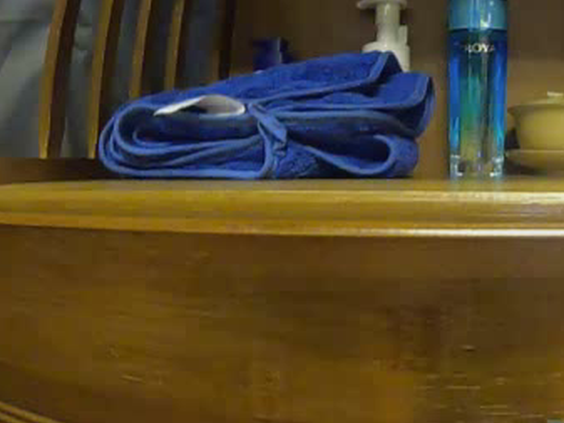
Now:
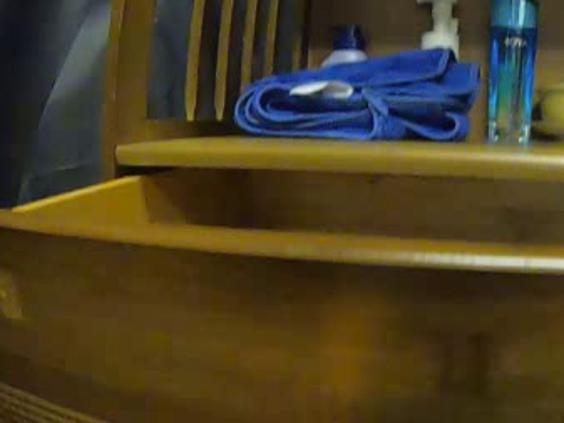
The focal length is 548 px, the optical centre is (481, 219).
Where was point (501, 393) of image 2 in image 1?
moved
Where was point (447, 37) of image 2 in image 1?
[393, 46]
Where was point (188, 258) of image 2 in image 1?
moved
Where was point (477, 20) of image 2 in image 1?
[433, 26]
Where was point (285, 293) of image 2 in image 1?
moved
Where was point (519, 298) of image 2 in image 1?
moved
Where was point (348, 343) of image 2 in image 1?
moved
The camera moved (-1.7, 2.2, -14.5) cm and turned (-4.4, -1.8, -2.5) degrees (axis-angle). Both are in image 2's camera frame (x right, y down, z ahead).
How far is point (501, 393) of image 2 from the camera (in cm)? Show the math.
In image 1: it moved, so can't triangulate
Depth ≈ 16.0 cm
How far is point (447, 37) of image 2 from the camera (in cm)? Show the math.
In image 1: (393, 46)
Lens distortion: too large to triangulate
Depth ≈ 62.0 cm
